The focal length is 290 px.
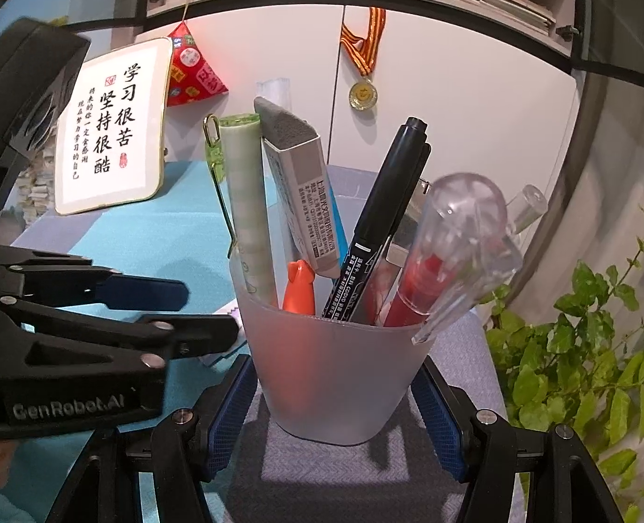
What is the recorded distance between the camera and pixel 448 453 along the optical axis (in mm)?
65

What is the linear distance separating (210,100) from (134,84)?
0.288m

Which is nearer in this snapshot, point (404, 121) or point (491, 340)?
point (491, 340)

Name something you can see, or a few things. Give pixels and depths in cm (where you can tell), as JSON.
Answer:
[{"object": "green stick", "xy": [247, 199], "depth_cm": 7.2}, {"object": "medal", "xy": [363, 95], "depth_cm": 48.4}, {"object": "leafy plant", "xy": [593, 329]}, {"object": "frosted plastic cup", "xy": [337, 400], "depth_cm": 9.3}, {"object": "framed calligraphy plaque", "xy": [111, 127], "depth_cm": 28.0}, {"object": "sleeved grey eraser", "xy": [299, 184], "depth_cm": 7.3}]

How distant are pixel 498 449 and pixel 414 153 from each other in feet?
0.305

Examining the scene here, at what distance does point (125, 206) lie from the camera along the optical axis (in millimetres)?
304

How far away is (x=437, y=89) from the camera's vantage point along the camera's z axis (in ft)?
1.513

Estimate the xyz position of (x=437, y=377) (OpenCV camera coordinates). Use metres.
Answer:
(0.041, 0.041, 0.091)

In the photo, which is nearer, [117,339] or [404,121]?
[117,339]

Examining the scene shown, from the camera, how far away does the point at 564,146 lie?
17.41 inches

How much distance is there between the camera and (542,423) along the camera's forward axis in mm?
219

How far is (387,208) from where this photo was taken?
9.5cm

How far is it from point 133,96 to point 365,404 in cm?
42.5

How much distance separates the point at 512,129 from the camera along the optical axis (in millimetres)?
464

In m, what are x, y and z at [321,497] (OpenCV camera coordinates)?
(-0.001, 0.105, 0.098)

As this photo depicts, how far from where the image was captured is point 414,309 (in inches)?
2.92

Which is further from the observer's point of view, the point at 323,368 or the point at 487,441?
the point at 323,368

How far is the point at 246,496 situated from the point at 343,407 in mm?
67
